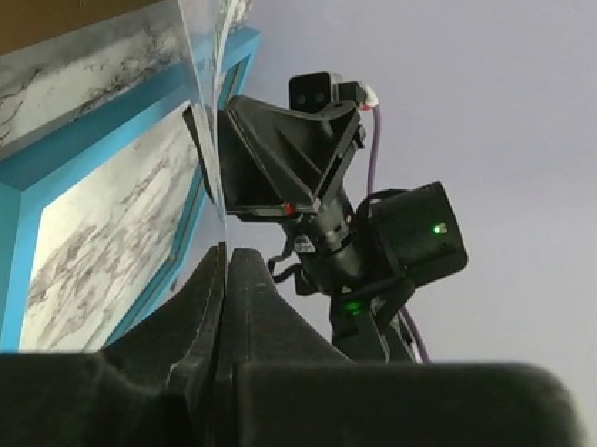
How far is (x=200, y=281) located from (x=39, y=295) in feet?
0.909

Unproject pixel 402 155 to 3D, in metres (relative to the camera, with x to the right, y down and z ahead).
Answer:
(0.124, -0.082, 0.676)

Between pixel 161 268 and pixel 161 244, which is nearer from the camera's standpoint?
pixel 161 244

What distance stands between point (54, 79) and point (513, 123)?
0.528m

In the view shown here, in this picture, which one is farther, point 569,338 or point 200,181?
point 569,338

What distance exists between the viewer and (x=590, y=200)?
663mm

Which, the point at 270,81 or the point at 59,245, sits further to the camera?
the point at 270,81

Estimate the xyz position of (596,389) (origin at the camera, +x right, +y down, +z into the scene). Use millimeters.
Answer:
(396, 220, 782)

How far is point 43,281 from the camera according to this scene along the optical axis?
341mm

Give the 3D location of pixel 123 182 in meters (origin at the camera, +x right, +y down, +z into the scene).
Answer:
(-0.134, -0.031, 0.418)

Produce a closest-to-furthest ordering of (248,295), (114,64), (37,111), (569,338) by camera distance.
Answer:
(248,295)
(37,111)
(114,64)
(569,338)

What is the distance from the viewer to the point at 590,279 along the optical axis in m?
0.709

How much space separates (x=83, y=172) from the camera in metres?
0.277

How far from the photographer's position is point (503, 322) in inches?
29.90

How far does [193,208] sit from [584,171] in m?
0.465

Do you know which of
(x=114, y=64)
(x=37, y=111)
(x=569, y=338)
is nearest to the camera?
(x=37, y=111)

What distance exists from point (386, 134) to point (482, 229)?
169 millimetres

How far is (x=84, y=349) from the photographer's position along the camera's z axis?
1.693 feet

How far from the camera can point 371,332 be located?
441 mm

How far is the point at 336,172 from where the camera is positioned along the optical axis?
39.1 cm

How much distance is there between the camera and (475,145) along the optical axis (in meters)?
0.657

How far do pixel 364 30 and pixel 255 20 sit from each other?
124 mm

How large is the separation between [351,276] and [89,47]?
0.880ft
